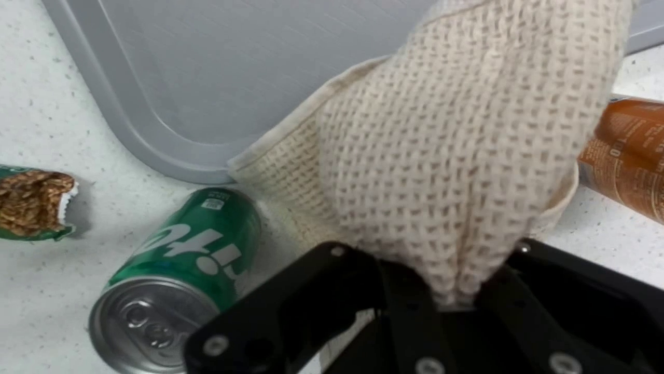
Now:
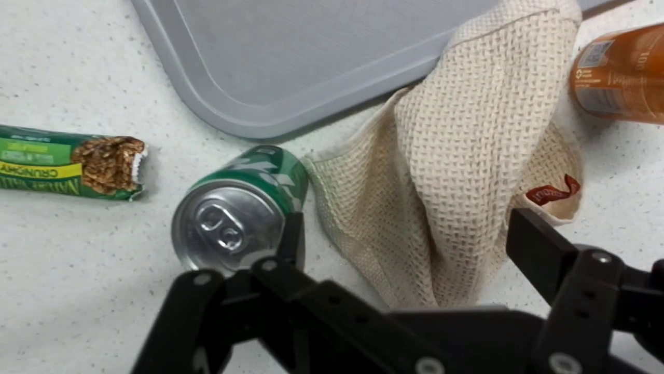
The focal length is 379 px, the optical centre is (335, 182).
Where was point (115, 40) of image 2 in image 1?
[37, 60]
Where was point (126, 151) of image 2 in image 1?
[52, 190]
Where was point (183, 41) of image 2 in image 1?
[119, 70]
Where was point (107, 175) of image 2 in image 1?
[28, 217]
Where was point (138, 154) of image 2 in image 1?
[65, 193]
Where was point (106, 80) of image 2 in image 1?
[27, 105]
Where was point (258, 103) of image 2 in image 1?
[207, 141]
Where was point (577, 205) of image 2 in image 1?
hidden
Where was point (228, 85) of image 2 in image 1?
[173, 120]
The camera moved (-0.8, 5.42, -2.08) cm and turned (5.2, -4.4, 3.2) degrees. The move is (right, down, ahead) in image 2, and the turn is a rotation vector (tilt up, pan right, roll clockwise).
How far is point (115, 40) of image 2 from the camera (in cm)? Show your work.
Same point in image 1: (37, 60)
Lens distortion: small
With the camera's turn undone = (37, 60) rotated by (-5.2, 4.4, -3.2) degrees = (82, 117)
Parallax in y = 117 - 40 = 77 px
Pixels from centre = 117 - 182 = -65 px
Depth = (focal length × move down - pixels from centre × move ahead) / parallax = (379 × 5.42 - (-65) × (-2.08)) / 77 = (2054.18 - 135.2) / 77 = 1918.98 / 77 = 24.9 cm
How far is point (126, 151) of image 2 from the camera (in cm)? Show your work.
Same point in image 1: (52, 190)
Lens distortion: small
With the camera's turn undone = (52, 190) rotated by (-5.2, 4.4, -3.2) degrees = (95, 238)
Parallax in y = 238 - 151 = 87 px
Pixels from centre = 238 - 182 = 56 px
Depth = (focal length × move down - pixels from centre × move ahead) / parallax = (379 × 5.42 - 56 × (-2.08)) / 87 = (2054.18 - (-116.48)) / 87 = 2170.66 / 87 = 25.0 cm
